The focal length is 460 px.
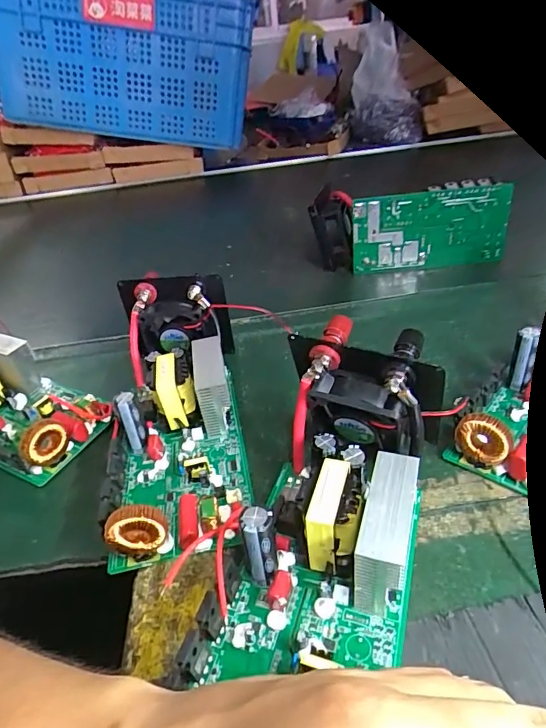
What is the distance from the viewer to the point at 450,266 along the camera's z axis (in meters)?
0.586

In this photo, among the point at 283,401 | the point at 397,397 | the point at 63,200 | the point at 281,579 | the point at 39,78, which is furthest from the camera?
the point at 63,200

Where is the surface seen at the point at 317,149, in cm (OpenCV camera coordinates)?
(10.8, -52.5, 114.0)

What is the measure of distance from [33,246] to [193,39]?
66.7 cm

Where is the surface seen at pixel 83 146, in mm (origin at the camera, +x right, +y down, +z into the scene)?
(-468, -537, 1147)

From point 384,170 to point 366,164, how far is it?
0.061 m

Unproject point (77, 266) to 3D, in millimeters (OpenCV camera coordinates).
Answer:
(-550, -273, 1305)

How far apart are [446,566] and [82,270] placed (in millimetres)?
1285

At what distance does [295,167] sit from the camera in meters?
1.206

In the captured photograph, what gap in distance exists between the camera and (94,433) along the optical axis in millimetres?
389

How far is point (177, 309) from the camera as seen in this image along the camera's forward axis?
429 millimetres

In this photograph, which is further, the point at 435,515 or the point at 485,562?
the point at 435,515

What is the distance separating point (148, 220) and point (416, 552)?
1201 mm

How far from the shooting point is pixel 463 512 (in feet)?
0.962

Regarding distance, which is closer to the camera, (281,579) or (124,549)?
(281,579)

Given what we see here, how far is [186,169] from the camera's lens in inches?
46.66

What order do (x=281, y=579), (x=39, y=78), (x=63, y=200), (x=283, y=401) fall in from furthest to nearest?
(x=63, y=200) > (x=39, y=78) > (x=283, y=401) > (x=281, y=579)

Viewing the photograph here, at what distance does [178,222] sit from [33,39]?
1.595ft

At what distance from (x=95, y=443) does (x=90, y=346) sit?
159mm

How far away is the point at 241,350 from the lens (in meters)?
0.478

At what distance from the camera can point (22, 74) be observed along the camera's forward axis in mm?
1046

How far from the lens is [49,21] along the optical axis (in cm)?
96.4

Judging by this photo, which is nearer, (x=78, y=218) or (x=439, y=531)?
(x=439, y=531)
